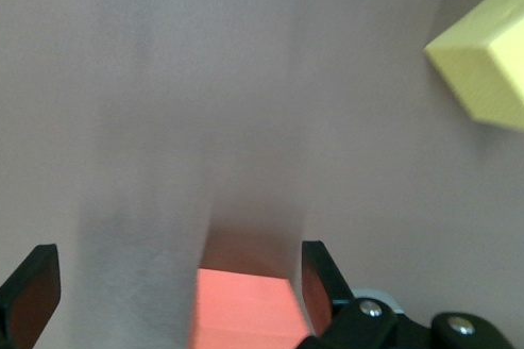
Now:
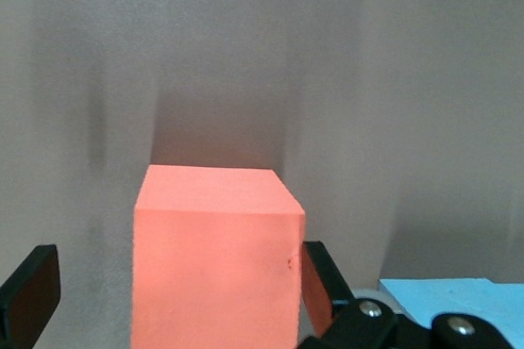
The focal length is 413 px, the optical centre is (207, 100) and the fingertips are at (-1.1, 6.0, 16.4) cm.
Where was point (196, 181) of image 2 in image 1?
[234, 293]
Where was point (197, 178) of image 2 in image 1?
[235, 288]
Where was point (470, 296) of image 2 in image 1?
out of view
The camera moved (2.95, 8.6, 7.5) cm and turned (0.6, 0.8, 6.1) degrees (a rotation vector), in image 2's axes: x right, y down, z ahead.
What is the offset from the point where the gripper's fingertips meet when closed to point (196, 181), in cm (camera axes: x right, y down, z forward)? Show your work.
Match in image 1: (234, 293)
Lens distortion: small
With the camera's turn undone = (234, 293) rotated by (-0.6, -0.8, -6.1) degrees = (249, 294)
Disparity in y = 294 - 181 = 113 px
Pixels from centre = 294 - 100 = 194 px
Depth = (focal length * move down - pixels from centre * move ahead) / disparity = (413 * 8.6 - 194 * 7.5) / 113 = (3551.8 - 1455) / 113 = 2096.8 / 113 = 18.6 cm
Right of the camera = (x - centre x) * depth / focal length = (196 - 207) * 18.6 / 413 = -0.5 cm
Down from the camera = (y - centre y) * depth / focal length = (181 - 100) * 18.6 / 413 = 3.6 cm
From the fingertips = (right, down, depth) - fingertips = (-0.5, 3.6, 18.6) - (-1.1, 6.0, 16.4) = (0.6, -2.4, 2.2) cm
Is that point where the fingertips would close? no
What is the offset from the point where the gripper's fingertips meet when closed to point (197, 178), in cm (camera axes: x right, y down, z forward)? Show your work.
Match in image 1: (235, 288)
Lens distortion: small
With the camera's turn undone = (235, 288) rotated by (-0.6, -0.8, -6.1) degrees = (249, 289)
Disparity in y = 289 - 178 = 111 px
Pixels from centre = 289 - 100 = 189 px
Depth = (focal length * move down - pixels from centre * move ahead) / disparity = (413 * 8.6 - 189 * 7.5) / 111 = (3551.8 - 1417.5) / 111 = 2134.3 / 111 = 19.2 cm
Right of the camera = (x - centre x) * depth / focal length = (197 - 207) * 19.2 / 413 = -0.5 cm
Down from the camera = (y - centre y) * depth / focal length = (178 - 100) * 19.2 / 413 = 3.6 cm
From the fingertips = (right, down, depth) - fingertips = (-0.5, 3.6, 19.2) - (-1.1, 6.0, 16.4) = (0.6, -2.4, 2.8) cm
Is that point where the fingertips would close? no
